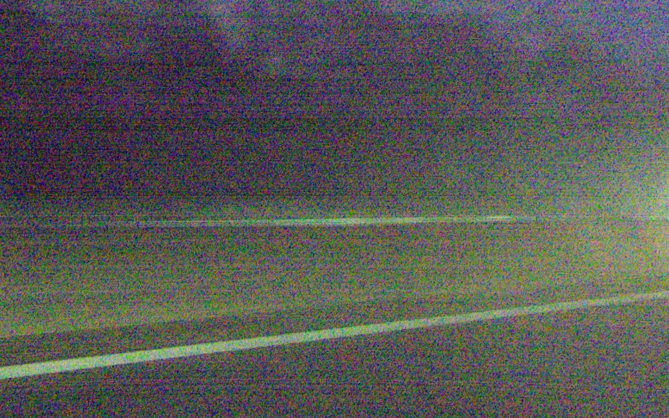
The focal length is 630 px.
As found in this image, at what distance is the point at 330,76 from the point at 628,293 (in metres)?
45.1

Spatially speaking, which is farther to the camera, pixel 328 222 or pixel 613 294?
pixel 613 294

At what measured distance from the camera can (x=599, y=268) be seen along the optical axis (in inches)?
421

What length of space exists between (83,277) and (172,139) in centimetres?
2983

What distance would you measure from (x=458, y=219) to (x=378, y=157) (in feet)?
114

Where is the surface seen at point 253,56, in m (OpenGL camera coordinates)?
(-4.99, 9.00, -38.21)

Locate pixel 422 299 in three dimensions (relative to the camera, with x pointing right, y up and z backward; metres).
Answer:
(1.09, -1.08, -8.19)

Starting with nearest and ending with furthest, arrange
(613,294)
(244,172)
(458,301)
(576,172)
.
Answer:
(458,301), (613,294), (244,172), (576,172)

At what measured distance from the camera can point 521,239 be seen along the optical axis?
9.95 meters

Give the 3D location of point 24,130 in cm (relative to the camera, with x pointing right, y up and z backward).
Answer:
(-1630, 396, -3188)

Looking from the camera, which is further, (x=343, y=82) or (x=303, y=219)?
(x=343, y=82)

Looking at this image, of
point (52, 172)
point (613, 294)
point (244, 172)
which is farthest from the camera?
point (244, 172)

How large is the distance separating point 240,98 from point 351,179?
12.5 meters

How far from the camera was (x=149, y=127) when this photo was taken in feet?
120

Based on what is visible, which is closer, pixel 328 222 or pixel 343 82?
pixel 328 222

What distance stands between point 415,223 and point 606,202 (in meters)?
5.11

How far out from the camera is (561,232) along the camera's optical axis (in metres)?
10.4

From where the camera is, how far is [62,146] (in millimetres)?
29929

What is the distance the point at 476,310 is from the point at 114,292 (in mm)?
3995

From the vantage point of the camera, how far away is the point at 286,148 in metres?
38.6

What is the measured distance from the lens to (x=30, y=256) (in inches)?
233

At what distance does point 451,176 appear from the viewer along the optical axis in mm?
45338

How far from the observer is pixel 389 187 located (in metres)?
41.4
